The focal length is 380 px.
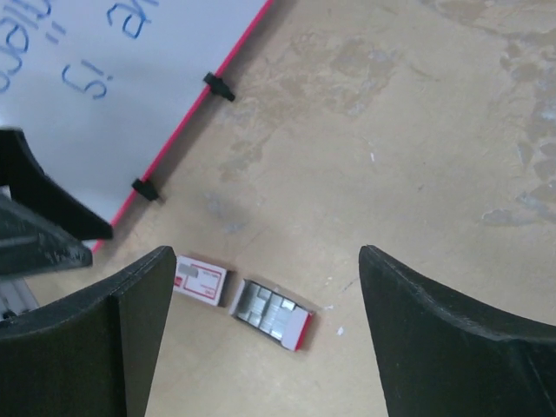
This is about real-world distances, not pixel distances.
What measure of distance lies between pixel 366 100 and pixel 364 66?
0.040 metres

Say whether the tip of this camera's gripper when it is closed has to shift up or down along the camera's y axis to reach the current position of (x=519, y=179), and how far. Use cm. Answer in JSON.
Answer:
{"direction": "up", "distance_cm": 4.0}

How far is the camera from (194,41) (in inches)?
17.08

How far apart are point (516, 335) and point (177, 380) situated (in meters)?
0.375

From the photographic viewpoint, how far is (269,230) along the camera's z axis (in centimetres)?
37.6

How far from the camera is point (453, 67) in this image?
338mm

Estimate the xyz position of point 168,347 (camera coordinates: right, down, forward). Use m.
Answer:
(-0.116, 0.147, 0.391)

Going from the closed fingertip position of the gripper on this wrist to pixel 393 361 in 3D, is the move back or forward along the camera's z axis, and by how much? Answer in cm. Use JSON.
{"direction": "back", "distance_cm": 3.9}

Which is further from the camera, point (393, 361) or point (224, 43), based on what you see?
point (224, 43)

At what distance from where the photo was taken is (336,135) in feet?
1.225

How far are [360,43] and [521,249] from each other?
9.87 inches

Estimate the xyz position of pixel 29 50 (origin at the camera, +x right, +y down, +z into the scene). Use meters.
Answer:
(-0.267, -0.170, 0.399)

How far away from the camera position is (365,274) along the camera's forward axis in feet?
0.465

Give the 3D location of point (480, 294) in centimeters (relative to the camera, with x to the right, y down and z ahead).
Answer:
(14.7, 6.3, 27.3)

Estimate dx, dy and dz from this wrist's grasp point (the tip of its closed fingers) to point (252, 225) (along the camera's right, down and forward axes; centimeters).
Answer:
(-2.2, 0.0, 23.9)

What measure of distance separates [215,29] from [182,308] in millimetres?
318

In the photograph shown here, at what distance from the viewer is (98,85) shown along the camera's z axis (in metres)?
0.421

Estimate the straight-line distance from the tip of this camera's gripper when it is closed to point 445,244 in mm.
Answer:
199

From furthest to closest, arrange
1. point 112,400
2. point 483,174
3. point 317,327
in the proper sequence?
point 317,327, point 483,174, point 112,400

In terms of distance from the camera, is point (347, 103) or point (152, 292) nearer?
point (152, 292)

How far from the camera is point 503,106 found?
0.307 metres

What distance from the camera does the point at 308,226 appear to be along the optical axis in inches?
14.03

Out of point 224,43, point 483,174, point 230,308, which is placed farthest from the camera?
point 224,43

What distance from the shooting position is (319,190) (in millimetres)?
363

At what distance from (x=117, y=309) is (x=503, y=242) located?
10.86 inches

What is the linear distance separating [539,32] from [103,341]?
383 millimetres

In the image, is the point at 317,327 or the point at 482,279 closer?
the point at 482,279
